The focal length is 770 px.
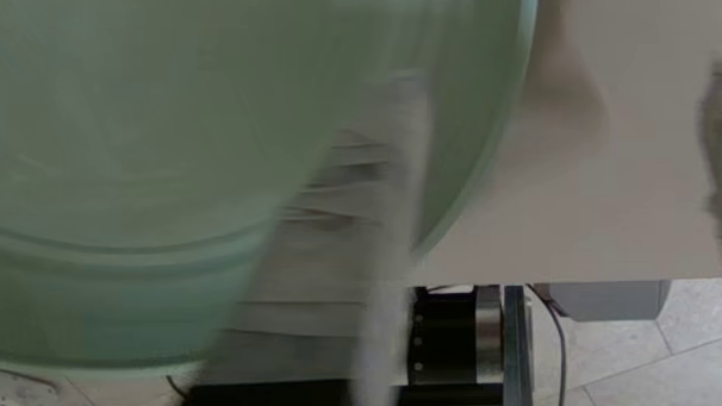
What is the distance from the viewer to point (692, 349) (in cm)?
143.3

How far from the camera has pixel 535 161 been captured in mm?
164

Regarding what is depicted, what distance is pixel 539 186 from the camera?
16.8 cm

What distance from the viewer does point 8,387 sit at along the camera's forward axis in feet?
5.690

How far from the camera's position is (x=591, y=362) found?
4.870ft

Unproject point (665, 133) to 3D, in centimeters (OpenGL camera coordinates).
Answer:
(6.4, 1.4, -15.4)

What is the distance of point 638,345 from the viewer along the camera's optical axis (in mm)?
1445

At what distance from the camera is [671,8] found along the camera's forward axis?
138 millimetres

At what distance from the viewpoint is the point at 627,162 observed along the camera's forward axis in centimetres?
16.0

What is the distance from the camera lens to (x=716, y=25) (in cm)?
13.8

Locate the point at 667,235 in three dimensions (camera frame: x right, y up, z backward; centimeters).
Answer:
(7.1, -0.8, -17.0)
